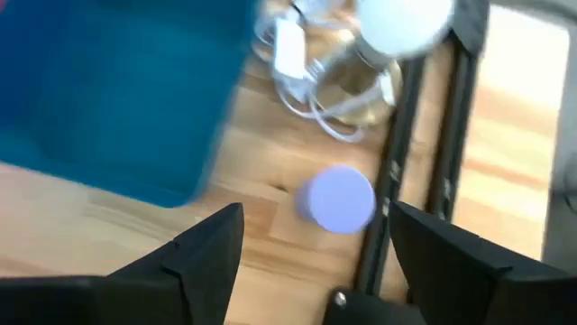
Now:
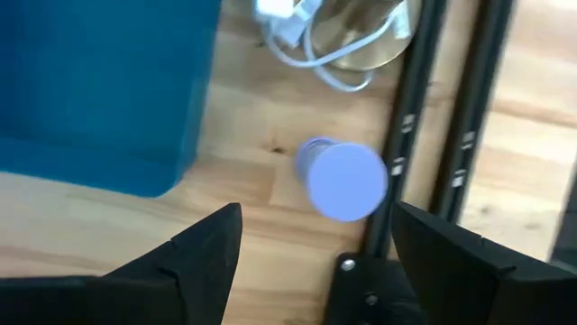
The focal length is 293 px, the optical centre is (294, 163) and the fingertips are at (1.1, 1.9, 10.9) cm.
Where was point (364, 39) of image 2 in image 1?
[359, 100]
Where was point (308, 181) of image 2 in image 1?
[309, 202]
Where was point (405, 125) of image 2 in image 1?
[393, 171]
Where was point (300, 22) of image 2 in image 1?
[308, 83]
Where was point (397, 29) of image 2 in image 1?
[384, 96]
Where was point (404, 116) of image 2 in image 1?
[391, 165]
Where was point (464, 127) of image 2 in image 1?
[443, 178]
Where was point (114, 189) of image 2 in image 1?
[136, 195]
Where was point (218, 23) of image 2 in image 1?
[241, 80]
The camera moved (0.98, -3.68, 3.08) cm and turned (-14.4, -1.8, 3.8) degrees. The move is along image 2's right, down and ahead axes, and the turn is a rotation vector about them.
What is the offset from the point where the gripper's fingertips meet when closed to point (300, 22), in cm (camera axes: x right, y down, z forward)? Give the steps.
Same point in image 1: (308, 83)
Lens distortion: small
With the camera's turn undone = (308, 83) rotated by (14.4, 1.8, -3.8) degrees = (311, -5)
Shift in y = -5 - 22 = -27 px
Pixels from centre = -5 - 163 = -168 px
Depth = (focal length * move down - pixels from centre * move ahead) / shift = (293 * (-3.68) - (-168) * 3.08) / (-27) = (-1078.24 - (-517.44)) / (-27) = -560.8 / (-27) = 20.8 cm
Right of the camera = (x - centre x) * depth / focal length = (300 - 294) * 20.8 / 293 = 0.4 cm
Down from the camera = (y - centre y) * depth / focal length = (22 - 163) * 20.8 / 293 = -10.0 cm
Offset = (right, down, depth) - fingertips = (0.4, -10.0, 20.8) - (1.1, 1.9, 10.9) = (-0.7, -11.9, 9.9) cm
Would closing now pinch that exact spot? no
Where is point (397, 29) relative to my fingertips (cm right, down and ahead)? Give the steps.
Same point in image 1: (384, 96)
Lens distortion: small
With the camera's turn undone = (384, 96) rotated by (14.4, 1.8, -3.8) degrees = (396, 4)
Shift in y = 4 - 29 = -25 px
Pixels from centre = 4 - 163 = -159 px
Depth = (focal length * move down - pixels from centre * move ahead) / shift = (293 * (-3.68) - (-159) * 3.08) / (-25) = (-1078.24 - (-489.72)) / (-25) = -588.52 / (-25) = 23.5 cm
Right of the camera = (x - centre x) * depth / focal length = (397 - 294) * 23.5 / 293 = 8.3 cm
Down from the camera = (y - centre y) * depth / focal length = (29 - 163) * 23.5 / 293 = -10.7 cm
Offset = (right, down, depth) - fingertips = (8.3, -10.7, 23.5) - (1.1, 1.9, 10.9) = (7.2, -12.6, 12.6) cm
Would closing now pinch that exact spot? no
